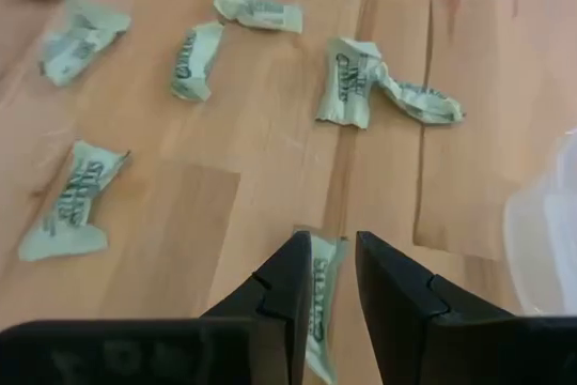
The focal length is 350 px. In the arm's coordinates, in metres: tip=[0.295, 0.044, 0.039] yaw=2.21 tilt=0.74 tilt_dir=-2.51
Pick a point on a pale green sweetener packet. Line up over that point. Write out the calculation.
Pale green sweetener packet: at (61, 235)
Where the gripper would land: (330, 274)
Offset right in the picture ≈ -0.119 m
Offset up in the picture ≈ 0.015 m
Picture right, in the arm's axes = (cos(yaw), sin(yaw)) = (cos(2.21), sin(2.21)) = (-0.597, 0.803)
Picture up, in the arm's axes = (-sin(yaw), cos(yaw)) = (-0.803, -0.597)
Move = offset right × picture right + offset up × picture up = -0.119 × (-0.597, 0.803) + 0.015 × (-0.803, -0.597) = (0.059, -0.105) m
Goal = tip + move = (0.295, 0.044) + (0.059, -0.105) = (0.354, -0.061) m
Distance to move = √(0.059² + (-0.105)²) = 0.120 m
Lined up before moving (within 0.02 m)? 0.120 ≥ 0.02, so no
